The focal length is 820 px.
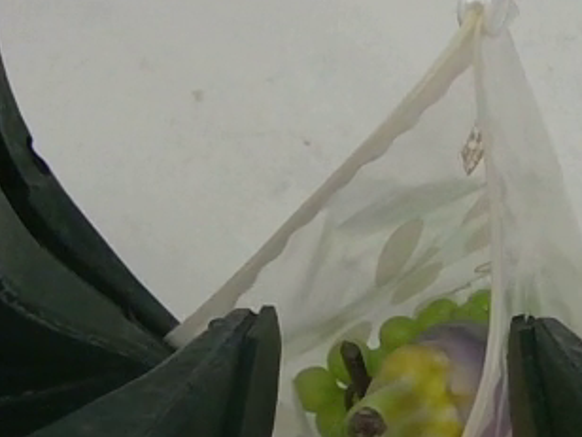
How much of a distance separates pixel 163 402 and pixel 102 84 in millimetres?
428

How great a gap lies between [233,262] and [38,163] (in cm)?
27.2

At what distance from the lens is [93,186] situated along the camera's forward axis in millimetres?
478

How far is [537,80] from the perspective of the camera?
465 millimetres

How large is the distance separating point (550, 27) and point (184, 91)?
0.221 metres

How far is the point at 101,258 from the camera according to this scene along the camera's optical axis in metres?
0.191

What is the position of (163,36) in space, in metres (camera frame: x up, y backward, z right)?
(0.109, -0.512, -0.075)

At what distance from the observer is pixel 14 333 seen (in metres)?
0.167

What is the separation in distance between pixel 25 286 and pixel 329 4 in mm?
383

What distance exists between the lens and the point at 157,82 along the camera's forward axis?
0.499 metres

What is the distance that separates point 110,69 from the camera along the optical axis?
1.665 ft

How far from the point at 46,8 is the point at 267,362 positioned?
17.40 inches

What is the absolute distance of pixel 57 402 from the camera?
0.184 metres

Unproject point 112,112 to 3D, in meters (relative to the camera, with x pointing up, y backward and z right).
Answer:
(0.061, -0.495, -0.101)

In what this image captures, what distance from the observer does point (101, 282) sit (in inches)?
7.41

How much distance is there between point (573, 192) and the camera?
0.435 meters

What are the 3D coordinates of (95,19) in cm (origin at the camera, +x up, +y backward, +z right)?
(12.1, -52.3, -11.7)

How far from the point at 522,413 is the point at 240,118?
0.370 metres
